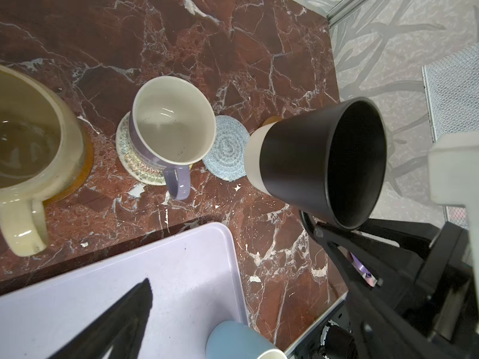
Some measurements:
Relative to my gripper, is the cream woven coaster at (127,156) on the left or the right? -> left
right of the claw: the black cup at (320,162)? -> yes
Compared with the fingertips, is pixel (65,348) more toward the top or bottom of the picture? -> bottom
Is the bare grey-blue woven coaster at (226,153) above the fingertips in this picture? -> yes
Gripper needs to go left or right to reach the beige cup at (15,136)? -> left
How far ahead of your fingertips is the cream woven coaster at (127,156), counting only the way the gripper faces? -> 17.9cm
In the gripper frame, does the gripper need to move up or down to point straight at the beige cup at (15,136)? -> up
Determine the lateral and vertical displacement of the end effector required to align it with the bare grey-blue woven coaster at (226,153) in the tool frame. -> left by 3.7cm, down by 3.1cm
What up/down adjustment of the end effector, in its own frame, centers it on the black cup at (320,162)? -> up by 4.2cm
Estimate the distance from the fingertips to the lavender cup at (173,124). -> 25.6cm
